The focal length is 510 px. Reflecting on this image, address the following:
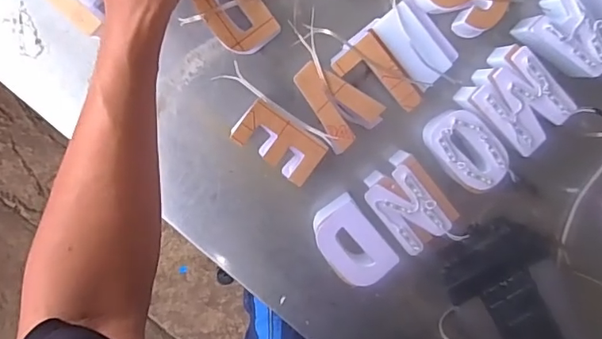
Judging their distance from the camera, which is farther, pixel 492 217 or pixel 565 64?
pixel 492 217

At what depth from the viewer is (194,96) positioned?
522mm

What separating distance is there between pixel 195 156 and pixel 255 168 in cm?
6.4

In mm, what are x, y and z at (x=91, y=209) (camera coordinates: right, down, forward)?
(-139, 27, 343)

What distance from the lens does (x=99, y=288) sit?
13.29 inches

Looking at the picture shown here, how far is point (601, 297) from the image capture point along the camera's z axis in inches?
21.88

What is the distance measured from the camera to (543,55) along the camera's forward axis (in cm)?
48.4

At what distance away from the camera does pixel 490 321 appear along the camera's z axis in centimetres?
51.9

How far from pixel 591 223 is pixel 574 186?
4.6cm

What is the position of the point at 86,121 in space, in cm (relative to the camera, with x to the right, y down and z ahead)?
(-15.3, -3.4, 36.7)

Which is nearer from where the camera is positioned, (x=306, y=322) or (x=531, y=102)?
(x=531, y=102)

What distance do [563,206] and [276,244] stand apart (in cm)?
31.4

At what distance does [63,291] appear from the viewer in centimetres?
32.6

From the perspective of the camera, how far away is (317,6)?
0.502m

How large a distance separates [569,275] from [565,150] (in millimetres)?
136

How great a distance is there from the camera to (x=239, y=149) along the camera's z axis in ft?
1.762

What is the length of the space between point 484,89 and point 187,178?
0.309 meters

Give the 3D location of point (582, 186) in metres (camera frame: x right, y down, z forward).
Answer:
(0.303, 0.018, 0.541)

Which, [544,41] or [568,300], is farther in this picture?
[568,300]

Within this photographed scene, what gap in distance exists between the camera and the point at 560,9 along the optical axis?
1.576 feet
